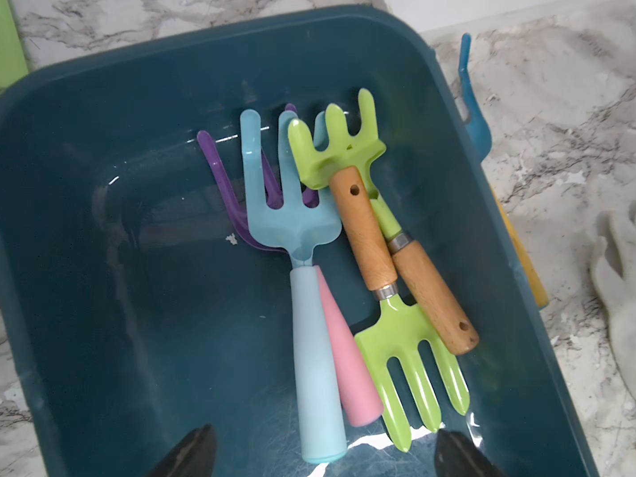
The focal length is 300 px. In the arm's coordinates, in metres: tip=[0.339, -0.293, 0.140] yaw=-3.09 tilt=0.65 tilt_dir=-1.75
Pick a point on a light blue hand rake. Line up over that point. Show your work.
Light blue hand rake: at (308, 324)
Where the gripper would land: (300, 392)
Offset right in the picture ≈ 0.005 m
Offset up in the picture ≈ 0.035 m
Picture right, in the arm's axes = (cos(yaw), sin(yaw)) = (cos(-3.09), sin(-3.09)) = (-0.999, -0.052)
Picture up, in the arm's axes = (-sin(yaw), cos(yaw)) = (0.052, -0.999)
Move = offset right · picture right + offset up · picture up = 0.005 · (-0.999, -0.052) + 0.035 · (0.052, -0.999) = (-0.003, -0.035) m
New position = tip + move = (0.339, -0.293) + (-0.003, -0.035) = (0.336, -0.328) m
Distance to move = √((-0.003)² + (-0.035)²) = 0.035 m
Lined up before moving (within 0.02 m)? 0.035 ≥ 0.02, so no
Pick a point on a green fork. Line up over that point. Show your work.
Green fork: at (411, 356)
Where the gripper would land: (300, 392)
Offset right in the picture ≈ 0.085 m
Offset up in the picture ≈ 0.014 m
Picture right, in the arm's axes = (cos(yaw), sin(yaw)) = (cos(-3.09), sin(-3.09)) = (-0.999, -0.052)
Picture up, in the arm's axes = (-sin(yaw), cos(yaw)) = (0.052, -0.999)
Move = offset right · picture right + offset up · picture up = 0.085 · (-0.999, -0.052) + 0.014 · (0.052, -0.999) = (-0.084, -0.018) m
New position = tip + move = (0.339, -0.293) + (-0.084, -0.018) = (0.255, -0.311) m
Distance to move = √((-0.084)² + (-0.018)²) = 0.086 m
Lined up before moving (within 0.02 m)? 0.086 ≥ 0.02, so no
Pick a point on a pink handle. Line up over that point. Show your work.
Pink handle: at (342, 366)
Where the gripper would land: (300, 392)
Offset right in the picture ≈ 0.026 m
Offset up in the picture ≈ 0.012 m
Picture right, in the arm's axes = (cos(yaw), sin(yaw)) = (cos(-3.09), sin(-3.09)) = (-0.999, -0.052)
Picture up, in the arm's axes = (-sin(yaw), cos(yaw)) = (0.052, -0.999)
Move = offset right · picture right + offset up · picture up = 0.026 · (-0.999, -0.052) + 0.012 · (0.052, -0.999) = (-0.025, -0.013) m
New position = tip + move = (0.339, -0.293) + (-0.025, -0.013) = (0.314, -0.306) m
Distance to move = √((-0.025)² + (-0.013)²) = 0.028 m
Lined up before moving (within 0.02 m)? 0.028 ≥ 0.02, so no
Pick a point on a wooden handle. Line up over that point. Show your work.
Wooden handle: at (364, 230)
Where the gripper would land: (300, 392)
Offset right in the picture ≈ 0.043 m
Offset up in the picture ≈ 0.093 m
Picture right, in the arm's axes = (cos(yaw), sin(yaw)) = (cos(-3.09), sin(-3.09)) = (-0.999, -0.052)
Picture up, in the arm's axes = (-sin(yaw), cos(yaw)) = (0.052, -0.999)
Move = offset right · picture right + offset up · picture up = 0.043 · (-0.999, -0.052) + 0.093 · (0.052, -0.999) = (-0.038, -0.095) m
New position = tip + move = (0.339, -0.293) + (-0.038, -0.095) = (0.301, -0.388) m
Distance to move = √((-0.038)² + (-0.095)²) = 0.102 m
Lined up before moving (within 0.02 m)? 0.102 ≥ 0.02, so no
